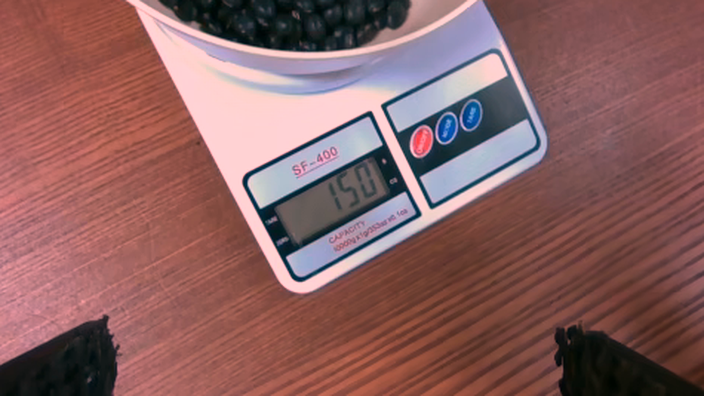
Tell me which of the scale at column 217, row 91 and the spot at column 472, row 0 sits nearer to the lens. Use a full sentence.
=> Between the scale at column 217, row 91 and the spot at column 472, row 0, the one closer to the camera is the spot at column 472, row 0.
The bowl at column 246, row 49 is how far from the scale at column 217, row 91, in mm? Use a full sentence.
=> The bowl at column 246, row 49 lies at a distance from the scale at column 217, row 91 of about 85 millimeters.
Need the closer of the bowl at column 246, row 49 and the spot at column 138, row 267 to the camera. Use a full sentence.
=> Comparing how far the bowl at column 246, row 49 and the spot at column 138, row 267 are from the camera, the nearer is the bowl at column 246, row 49.
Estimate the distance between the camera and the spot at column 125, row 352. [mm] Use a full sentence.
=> The depth of the spot at column 125, row 352 is 225 millimeters.
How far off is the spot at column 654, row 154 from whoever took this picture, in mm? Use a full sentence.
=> Along the camera's viewing axis, the spot at column 654, row 154 is 273 millimeters out.
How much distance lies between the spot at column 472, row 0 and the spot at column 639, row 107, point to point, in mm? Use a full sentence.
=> The spot at column 472, row 0 and the spot at column 639, row 107 are 179 millimeters apart.
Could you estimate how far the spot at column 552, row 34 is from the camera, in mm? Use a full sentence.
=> The scene depth at the spot at column 552, row 34 is 266 millimeters.
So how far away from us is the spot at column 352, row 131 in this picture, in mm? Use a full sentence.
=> Relative to the camera, the spot at column 352, row 131 sits at a depth of 223 millimeters.
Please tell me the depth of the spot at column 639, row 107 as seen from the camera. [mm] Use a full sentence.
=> The camera is separated from the spot at column 639, row 107 by 273 millimeters.
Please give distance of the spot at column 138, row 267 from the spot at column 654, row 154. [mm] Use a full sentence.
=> The segment joining the spot at column 138, row 267 and the spot at column 654, row 154 has a length of 283 millimeters.
